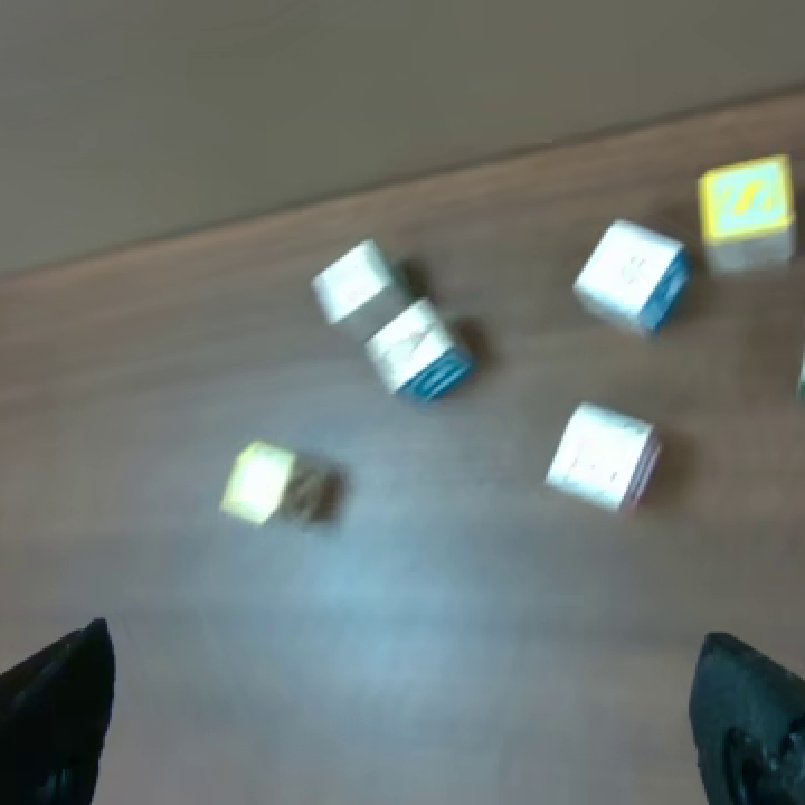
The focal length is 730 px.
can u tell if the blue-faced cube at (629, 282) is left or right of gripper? right
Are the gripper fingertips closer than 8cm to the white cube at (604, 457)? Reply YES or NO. NO
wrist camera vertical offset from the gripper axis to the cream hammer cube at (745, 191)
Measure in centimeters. 2.9 up
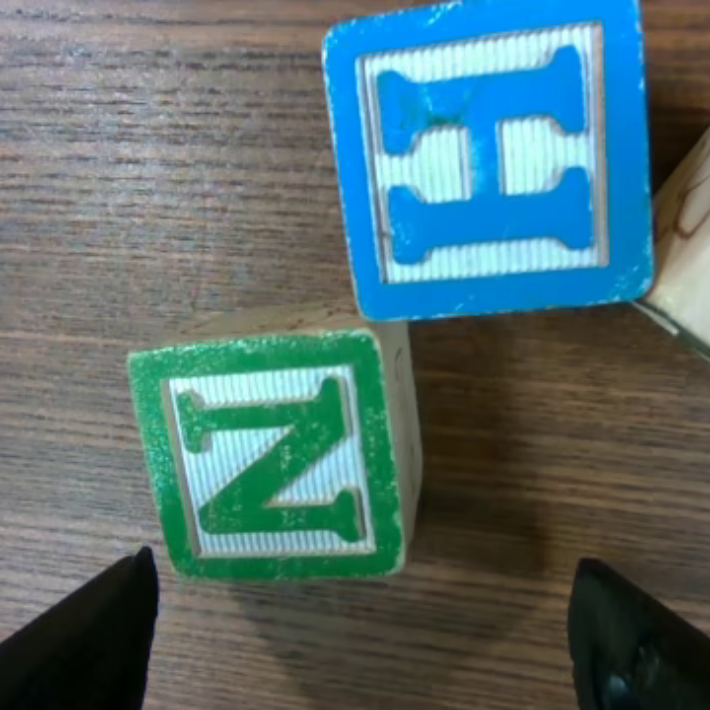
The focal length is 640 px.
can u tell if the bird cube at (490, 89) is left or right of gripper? right
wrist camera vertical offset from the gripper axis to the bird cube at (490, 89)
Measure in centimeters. 6.9 up
